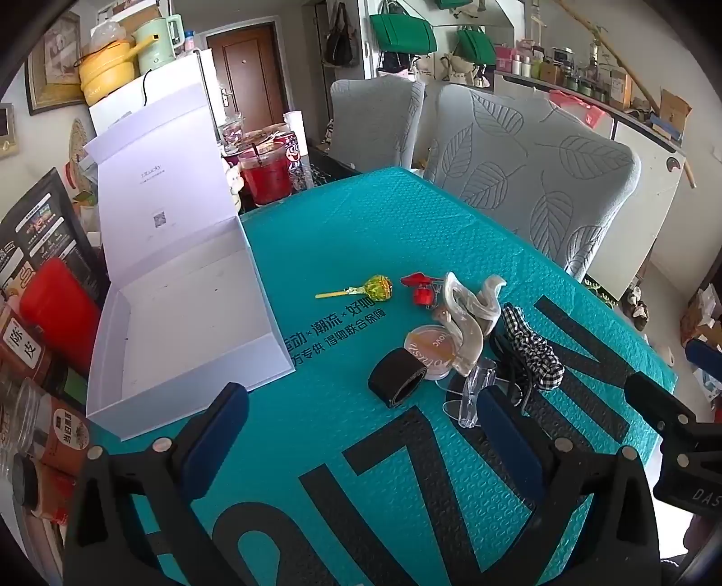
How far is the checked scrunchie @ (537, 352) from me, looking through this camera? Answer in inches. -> 8.2 inches.
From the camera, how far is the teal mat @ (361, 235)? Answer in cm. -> 36.4 centimetres.
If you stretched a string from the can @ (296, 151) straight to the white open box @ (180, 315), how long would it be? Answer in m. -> 0.475 metres.
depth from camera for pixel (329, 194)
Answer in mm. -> 433 millimetres.
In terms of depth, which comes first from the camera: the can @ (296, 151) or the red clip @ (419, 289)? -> The red clip.
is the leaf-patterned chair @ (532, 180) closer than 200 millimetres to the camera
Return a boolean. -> False
